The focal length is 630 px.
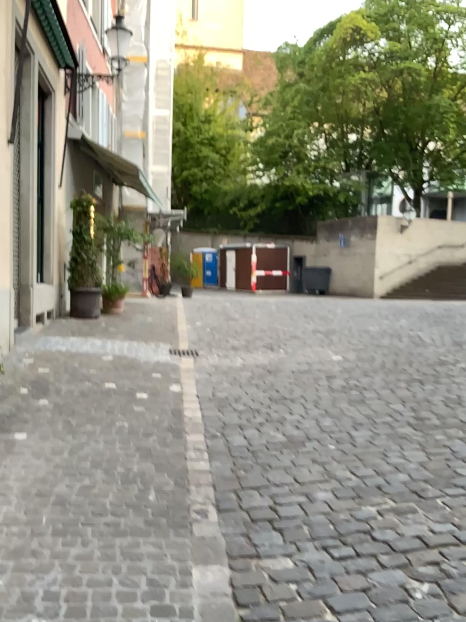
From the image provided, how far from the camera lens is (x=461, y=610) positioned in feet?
7.94

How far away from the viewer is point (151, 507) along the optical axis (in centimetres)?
331

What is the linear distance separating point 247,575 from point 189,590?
280mm

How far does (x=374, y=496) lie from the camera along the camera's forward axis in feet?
11.6

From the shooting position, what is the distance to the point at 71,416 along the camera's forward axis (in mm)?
4772

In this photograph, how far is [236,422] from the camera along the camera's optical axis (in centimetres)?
495

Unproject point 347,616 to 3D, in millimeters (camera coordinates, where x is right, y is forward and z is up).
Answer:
(437, 2398, -1165)

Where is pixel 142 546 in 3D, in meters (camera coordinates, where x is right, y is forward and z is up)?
(-0.42, 2.88, -1.08)

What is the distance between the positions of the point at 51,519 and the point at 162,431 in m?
1.58

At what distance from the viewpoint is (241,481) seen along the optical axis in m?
3.77

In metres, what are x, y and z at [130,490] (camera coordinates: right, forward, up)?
(-0.57, 3.51, -1.00)

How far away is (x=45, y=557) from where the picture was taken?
8.87 ft

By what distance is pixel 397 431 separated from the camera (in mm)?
4740

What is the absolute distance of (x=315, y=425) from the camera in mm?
4907

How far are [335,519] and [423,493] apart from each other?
2.09 feet
